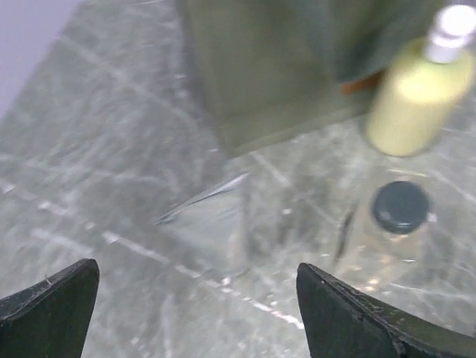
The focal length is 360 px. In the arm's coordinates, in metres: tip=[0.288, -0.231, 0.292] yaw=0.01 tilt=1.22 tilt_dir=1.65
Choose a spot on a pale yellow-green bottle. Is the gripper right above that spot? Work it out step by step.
Pale yellow-green bottle: at (433, 73)
Where the gripper would land: (253, 324)
Error right in the picture ≈ 0.182 m
Error up in the picture ≈ 0.209 m
Picture right, in the arm's axes = (cos(yaw), sin(yaw)) = (cos(0.01), sin(0.01)) = (1.000, 0.010)
Picture up, in the arm's axes = (-sin(yaw), cos(yaw)) = (-0.010, 1.000)
Move = error right * picture right + error up * picture up = 0.182 * (1.000, 0.010) + 0.209 * (-0.010, 1.000) = (0.180, 0.211) m
Target = tip + move = (0.288, -0.231) + (0.180, 0.211) = (0.468, -0.020) m
Distance to move = sqrt(0.180^2 + 0.211^2) = 0.277 m
Lined up (within 0.02 m)? 0.277 >= 0.02, so no
